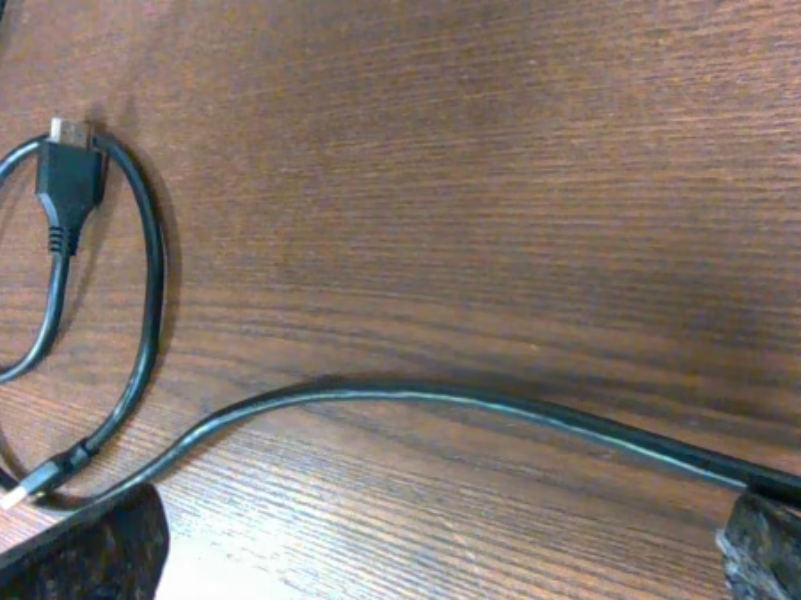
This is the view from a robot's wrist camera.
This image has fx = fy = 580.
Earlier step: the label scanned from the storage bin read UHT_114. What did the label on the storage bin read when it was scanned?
The label read UHT_114.

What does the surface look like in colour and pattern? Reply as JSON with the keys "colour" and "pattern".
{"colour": "brown", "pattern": "wood grain"}

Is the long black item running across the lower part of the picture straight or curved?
It is curved.

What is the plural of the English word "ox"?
The plural of "ox" is "oxen".

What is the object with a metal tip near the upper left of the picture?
It is a black connector on the end of a cable.

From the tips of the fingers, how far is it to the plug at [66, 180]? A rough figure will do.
Roughly 216 millimeters.

